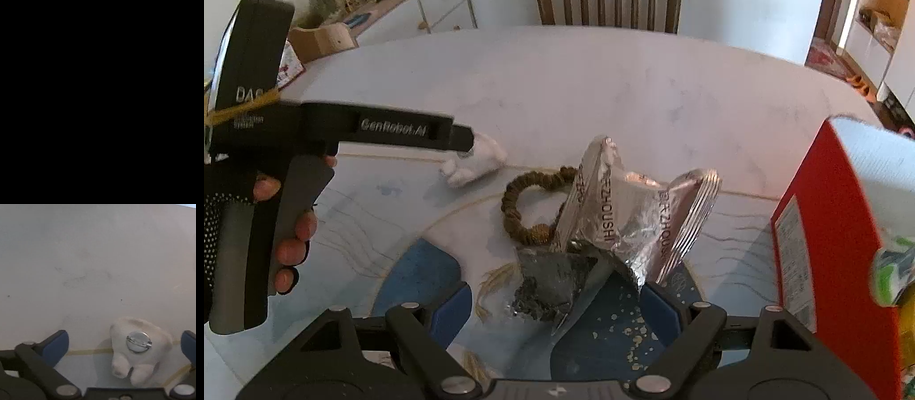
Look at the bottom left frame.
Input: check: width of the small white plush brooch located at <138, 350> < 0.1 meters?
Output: yes
